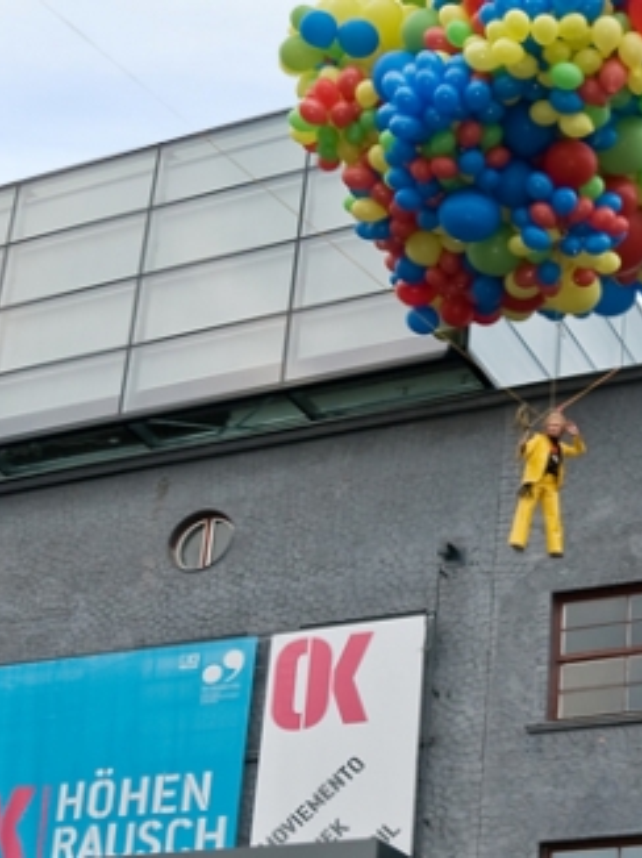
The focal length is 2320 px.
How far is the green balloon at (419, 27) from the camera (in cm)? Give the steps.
Opposite edges: (428, 7), (405, 49)
Physical size ≈ 37.2 cm
Size in the image = √((428 - 405)² + (49 - 7)²) = 48 px
Distance from the camera = focal length · physical size / size in the image = 2320 · 37.2 / 48 = 1798.0 cm
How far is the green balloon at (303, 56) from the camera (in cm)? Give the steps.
Opposite edges: (278, 54), (323, 54)
Physical size ≈ 36.2 cm
Size in the image = 323 - 278 = 45 px
Distance from the camera = focal length · physical size / size in the image = 2320 · 36.2 / 45 = 1866.3 cm
